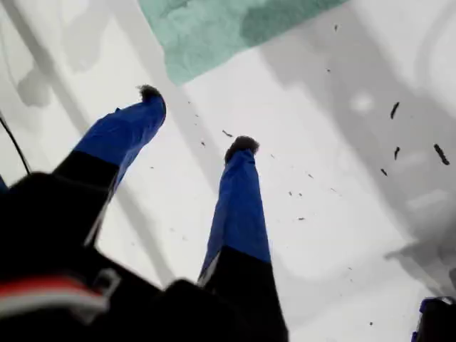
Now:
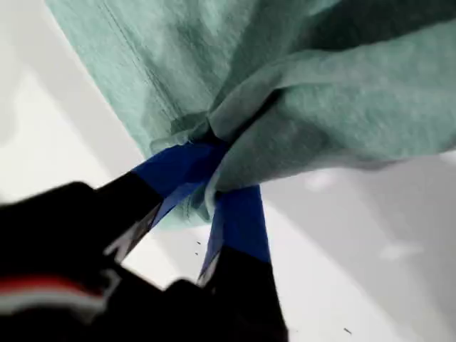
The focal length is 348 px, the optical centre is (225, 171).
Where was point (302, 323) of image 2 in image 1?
[271, 158]
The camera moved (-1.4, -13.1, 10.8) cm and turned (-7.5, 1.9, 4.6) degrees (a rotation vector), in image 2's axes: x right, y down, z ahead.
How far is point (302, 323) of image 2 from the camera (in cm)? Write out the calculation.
In image 1: (271, 158)
Lens distortion: small
With the camera's turn undone = (271, 158) rotated by (7.5, -1.9, -4.6) degrees = (257, 109)
Shift in y = 109 - 323 = -214 px
Pixels from centre = 109 - 171 = -62 px
Depth = (focal length × move down - pixels from centre × move ahead) / shift = (348 × (-13.1) - (-62) × 10.8) / (-214) = (-4558.8 - (-669.6)) / (-214) = -3889.2 / (-214) = 18.2 cm
